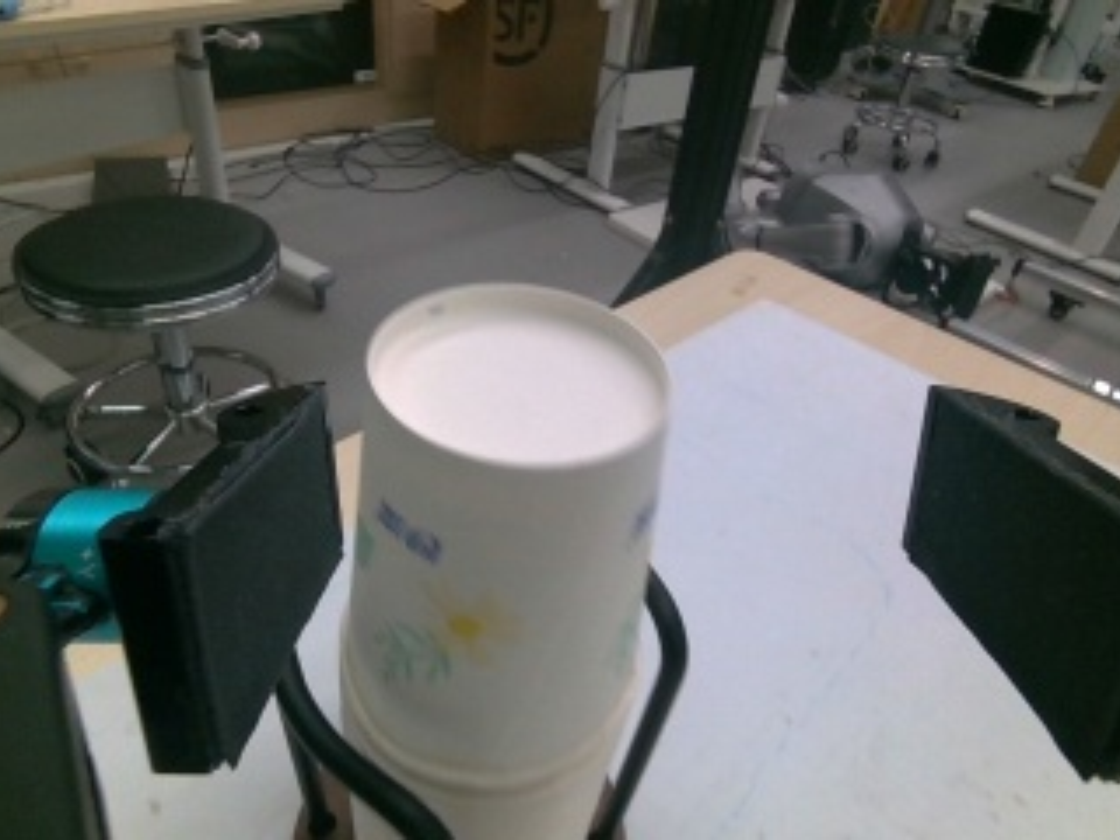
Does the paper cup at (516,411) fit in 30 millimeters of space side to side? (Y/N) N
Compute the depth of the paper cup at (516,411) in camera coordinates. Report lengths in millimetres. Reply in plain English. Depth: 130 millimeters.
